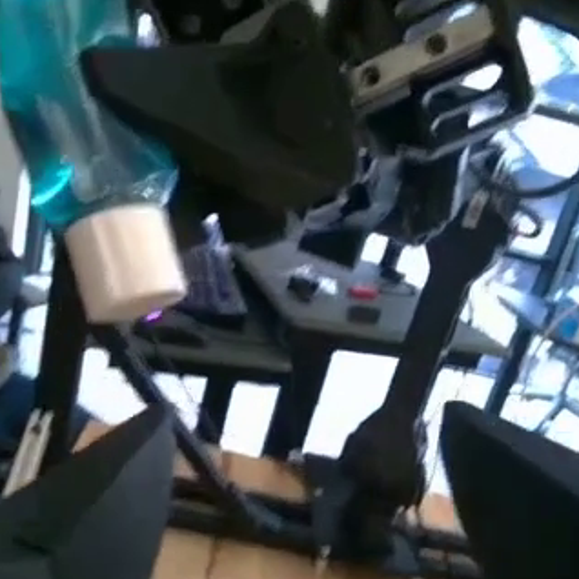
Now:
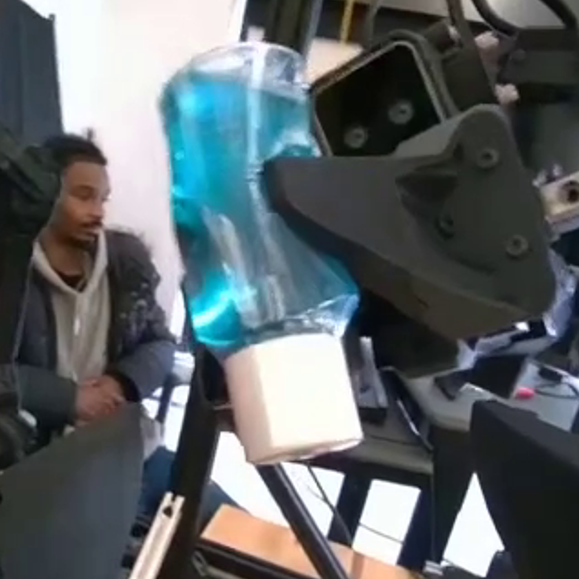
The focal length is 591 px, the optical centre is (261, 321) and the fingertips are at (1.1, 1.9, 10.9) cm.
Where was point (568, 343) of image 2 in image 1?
[400, 214]
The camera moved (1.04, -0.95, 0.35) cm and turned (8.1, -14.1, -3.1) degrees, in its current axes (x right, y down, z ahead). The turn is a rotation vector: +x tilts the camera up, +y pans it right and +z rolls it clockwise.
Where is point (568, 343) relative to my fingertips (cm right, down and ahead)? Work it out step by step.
In image 1: (400, 214)
Lens distortion: too large to triangulate
Depth ~ 27.2 cm
Right of the camera ~ 14.3 cm
Down from the camera ~ 1.0 cm
From the fingertips = (right, down, depth) - fingertips = (14.3, 1.0, 27.2) - (1.1, 1.9, 10.9) = (13.2, -0.9, 16.3) cm
Between the fingers? no
